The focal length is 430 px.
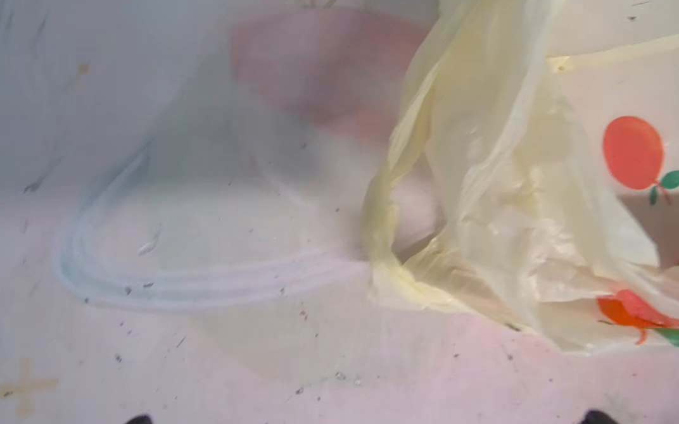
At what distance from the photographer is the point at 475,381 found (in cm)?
23.5

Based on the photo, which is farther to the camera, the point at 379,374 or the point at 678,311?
the point at 379,374

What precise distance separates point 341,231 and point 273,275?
0.04 meters

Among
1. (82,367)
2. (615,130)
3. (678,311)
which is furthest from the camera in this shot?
(615,130)

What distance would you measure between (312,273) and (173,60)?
0.424ft

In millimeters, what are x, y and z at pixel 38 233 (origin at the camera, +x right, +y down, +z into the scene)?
(-143, 9, 216)

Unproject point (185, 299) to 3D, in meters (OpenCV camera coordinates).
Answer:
(-0.075, 0.039, 0.221)

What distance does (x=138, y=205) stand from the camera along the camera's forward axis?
222mm

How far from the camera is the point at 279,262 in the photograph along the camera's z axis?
0.23 meters

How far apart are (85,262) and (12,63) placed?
0.10 meters

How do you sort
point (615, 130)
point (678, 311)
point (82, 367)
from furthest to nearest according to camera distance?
point (615, 130), point (82, 367), point (678, 311)

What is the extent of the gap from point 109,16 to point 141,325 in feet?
0.49

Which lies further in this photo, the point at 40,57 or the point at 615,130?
the point at 615,130

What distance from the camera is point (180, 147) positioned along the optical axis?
22.7 centimetres

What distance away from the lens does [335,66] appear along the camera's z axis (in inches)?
9.44

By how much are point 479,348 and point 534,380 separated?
3.7 cm

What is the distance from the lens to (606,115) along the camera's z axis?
0.849ft

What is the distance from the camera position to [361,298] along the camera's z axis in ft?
0.76

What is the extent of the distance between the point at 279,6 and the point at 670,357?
0.30 meters

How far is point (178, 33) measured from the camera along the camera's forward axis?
0.23 metres

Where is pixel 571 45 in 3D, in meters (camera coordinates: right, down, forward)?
(0.150, -0.100, 0.259)

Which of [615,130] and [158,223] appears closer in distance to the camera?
[158,223]

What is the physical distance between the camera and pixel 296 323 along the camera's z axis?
226 millimetres
